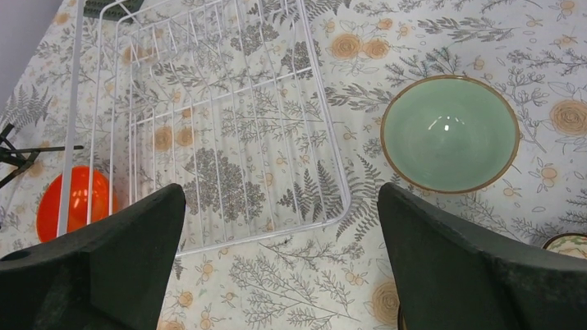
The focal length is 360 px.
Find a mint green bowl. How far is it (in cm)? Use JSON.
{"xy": [449, 126], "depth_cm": 37.5}
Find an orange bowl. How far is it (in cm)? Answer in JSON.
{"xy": [48, 211], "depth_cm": 49.4}
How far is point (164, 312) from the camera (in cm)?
42.6
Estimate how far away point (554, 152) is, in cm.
35.5
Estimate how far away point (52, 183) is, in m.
0.52
